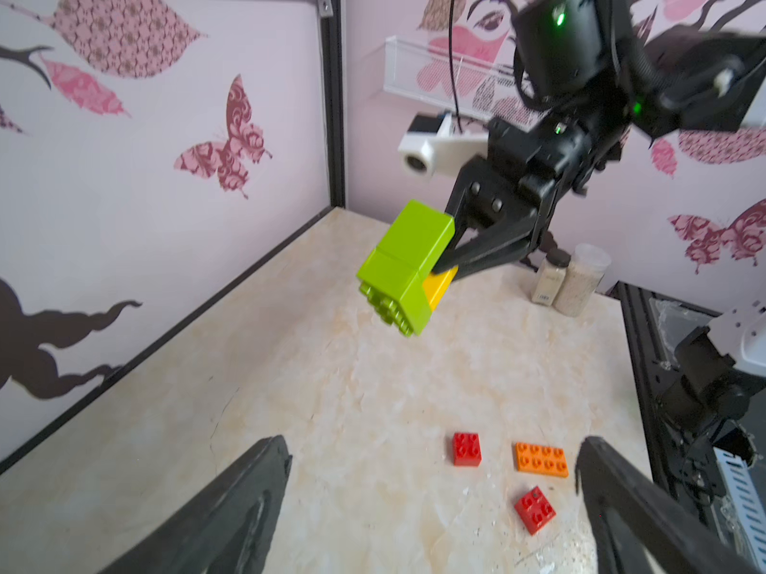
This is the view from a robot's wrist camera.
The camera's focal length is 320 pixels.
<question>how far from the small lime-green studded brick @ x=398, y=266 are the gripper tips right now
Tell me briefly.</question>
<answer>The gap between the jaw tips and the small lime-green studded brick @ x=398, y=266 is about 0.104m.</answer>
